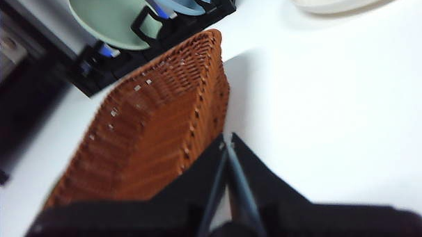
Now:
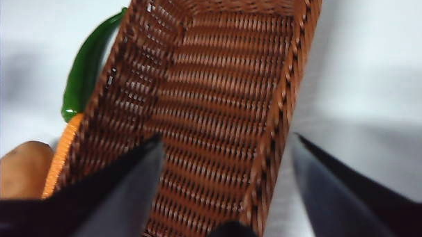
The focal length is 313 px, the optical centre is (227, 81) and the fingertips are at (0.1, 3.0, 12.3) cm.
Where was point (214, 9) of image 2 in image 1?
[164, 103]
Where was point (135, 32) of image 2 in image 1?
[101, 130]
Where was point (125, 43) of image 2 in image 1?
[93, 139]
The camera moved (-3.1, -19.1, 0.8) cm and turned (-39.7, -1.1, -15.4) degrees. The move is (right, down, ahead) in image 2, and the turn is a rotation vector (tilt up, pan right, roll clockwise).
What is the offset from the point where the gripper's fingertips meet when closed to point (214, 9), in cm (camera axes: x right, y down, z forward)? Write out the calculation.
In image 1: (164, 103)
Lens distortion: small
With the camera's turn undone = (164, 103) rotated by (39.7, 1.1, 15.4) degrees = (186, -164)
Shift in y = -164 - 9 = -173 px
Pixels from centre = -164 - 81 = -245 px
Depth = (focal length × move down - pixels from centre × move ahead) / shift = (313 × (-19.1) - (-245) × 0.8) / (-173) = (-5978.3 - (-196)) / (-173) = -5782.3 / (-173) = 33.4 cm
Right of the camera = (x - centre x) × depth / focal length = (214 - 227) × 33.4 / 313 = -1.4 cm
Down from the camera = (y - centre y) × depth / focal length = (9 - 81) × 33.4 / 313 = -7.7 cm
From the fingertips = (right, down, depth) - fingertips = (-1.4, -7.7, 33.4) - (0.1, 3.0, 12.3) = (-1.5, -10.7, 21.1) cm
Would closing now pinch that exact spot? no
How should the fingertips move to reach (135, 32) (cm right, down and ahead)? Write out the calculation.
In image 1: (101, 130)
Lens distortion: small
With the camera's turn undone = (101, 130) rotated by (39.7, 1.1, 15.4) degrees = (108, -148)
Shift in y = -148 - 32 = -180 px
Pixels from centre = -148 - 81 = -229 px
Depth = (focal length × move down - pixels from centre × move ahead) / shift = (313 × (-19.1) - (-229) × 0.8) / (-180) = (-5978.3 - (-183.2)) / (-180) = -5795.1 / (-180) = 32.2 cm
Right of the camera = (x - centre x) × depth / focal length = (135 - 227) × 32.2 / 313 = -9.5 cm
Down from the camera = (y - centre y) × depth / focal length = (32 - 81) × 32.2 / 313 = -5.0 cm
From the fingertips = (right, down, depth) - fingertips = (-9.5, -5.0, 32.2) - (0.1, 3.0, 12.3) = (-9.6, -8.0, 19.9) cm
Would closing now pinch that exact spot? no
